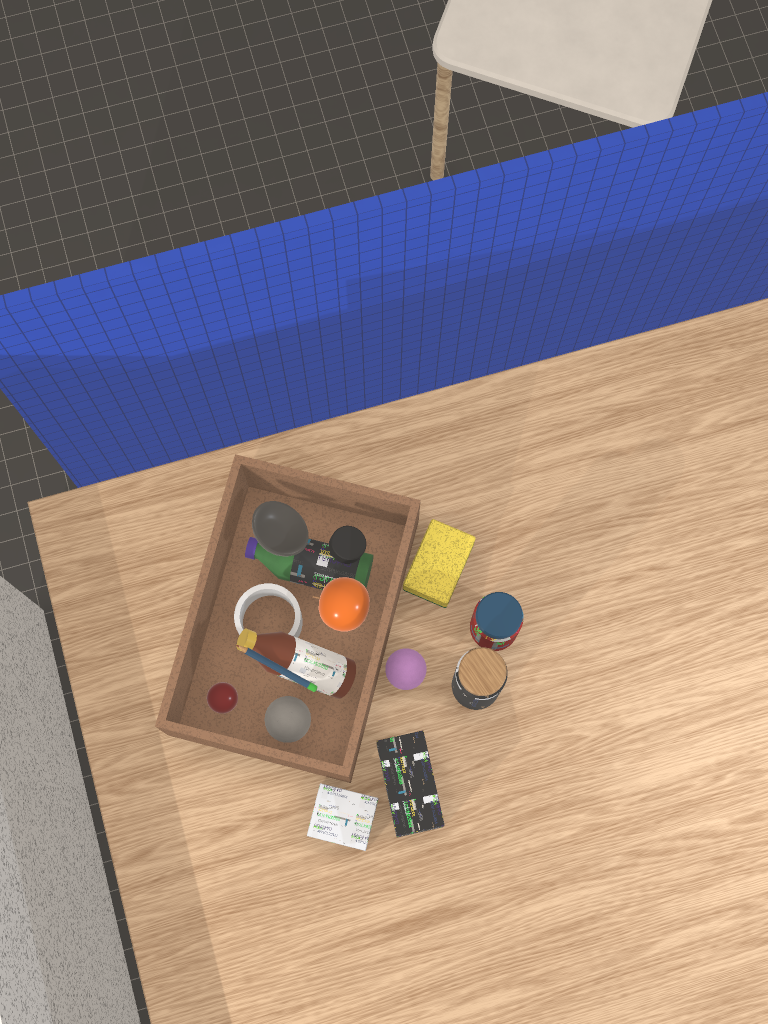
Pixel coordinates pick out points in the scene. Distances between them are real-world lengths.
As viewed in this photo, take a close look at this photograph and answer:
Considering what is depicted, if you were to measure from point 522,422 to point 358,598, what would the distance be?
0.383 metres

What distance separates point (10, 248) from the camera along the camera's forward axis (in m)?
2.924

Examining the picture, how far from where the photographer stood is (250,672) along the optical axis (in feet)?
6.576

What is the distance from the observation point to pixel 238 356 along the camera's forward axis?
7.618ft

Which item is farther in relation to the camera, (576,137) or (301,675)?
(576,137)

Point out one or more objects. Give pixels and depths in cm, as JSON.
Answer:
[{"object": "bottle", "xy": [303, 660], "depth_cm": 191.8}, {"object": "ball", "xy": [287, 719], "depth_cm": 192.6}]

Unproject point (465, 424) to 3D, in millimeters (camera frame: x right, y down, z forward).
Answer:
(118, -127, 2097)

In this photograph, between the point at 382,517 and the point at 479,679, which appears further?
the point at 382,517

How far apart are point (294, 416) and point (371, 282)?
544 mm

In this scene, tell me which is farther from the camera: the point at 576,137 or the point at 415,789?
the point at 576,137

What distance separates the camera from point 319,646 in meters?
1.959

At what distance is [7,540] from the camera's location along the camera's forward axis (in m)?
2.774

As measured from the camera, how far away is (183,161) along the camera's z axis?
297.3cm

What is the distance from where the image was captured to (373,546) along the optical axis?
2.049m

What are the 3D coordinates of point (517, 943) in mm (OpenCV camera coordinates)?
(177, 574, 1918)

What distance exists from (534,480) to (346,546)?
1.002 ft

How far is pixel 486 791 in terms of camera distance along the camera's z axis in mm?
1967

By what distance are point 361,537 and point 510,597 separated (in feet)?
0.719
